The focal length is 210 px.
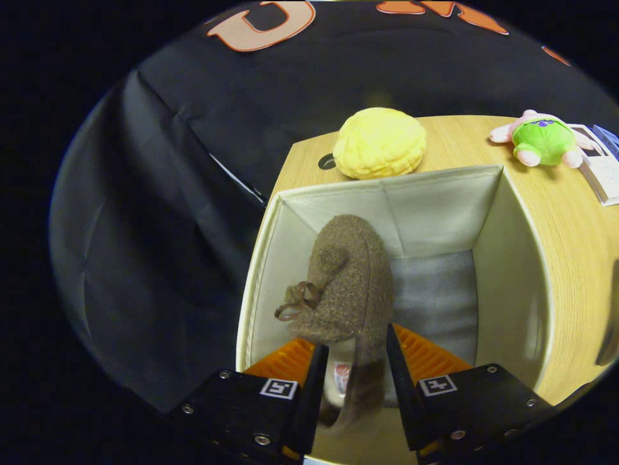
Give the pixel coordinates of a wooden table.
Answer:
(588, 259)

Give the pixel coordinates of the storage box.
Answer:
[521, 284]

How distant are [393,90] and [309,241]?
20.41 inches

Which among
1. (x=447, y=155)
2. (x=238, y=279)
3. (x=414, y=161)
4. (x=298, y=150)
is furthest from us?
(x=238, y=279)

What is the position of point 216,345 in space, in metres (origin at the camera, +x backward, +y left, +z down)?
(-0.607, 0.363, 0.448)

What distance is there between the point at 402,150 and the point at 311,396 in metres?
0.32

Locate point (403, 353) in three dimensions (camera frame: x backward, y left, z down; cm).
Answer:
(-8.4, -4.5, 7.2)

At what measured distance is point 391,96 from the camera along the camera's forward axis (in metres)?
0.42

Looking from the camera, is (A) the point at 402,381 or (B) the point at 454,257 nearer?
(A) the point at 402,381

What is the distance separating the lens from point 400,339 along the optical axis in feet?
0.33

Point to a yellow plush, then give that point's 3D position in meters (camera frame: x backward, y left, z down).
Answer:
[380, 143], at (-0.262, -0.093, -0.145)

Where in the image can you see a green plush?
[543, 141]

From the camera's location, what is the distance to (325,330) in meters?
0.12

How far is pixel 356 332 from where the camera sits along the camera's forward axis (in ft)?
0.38

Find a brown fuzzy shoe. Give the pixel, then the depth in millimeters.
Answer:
(349, 284), 139 millimeters

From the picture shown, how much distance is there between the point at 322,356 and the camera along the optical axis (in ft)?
0.32

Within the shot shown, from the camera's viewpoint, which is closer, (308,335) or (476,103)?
(308,335)

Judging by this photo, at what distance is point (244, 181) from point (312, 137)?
0.34 m

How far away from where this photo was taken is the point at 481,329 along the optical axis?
0.478ft

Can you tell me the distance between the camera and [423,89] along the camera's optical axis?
36.3cm

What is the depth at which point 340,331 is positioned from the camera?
11.7cm

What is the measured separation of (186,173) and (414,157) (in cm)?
67.2
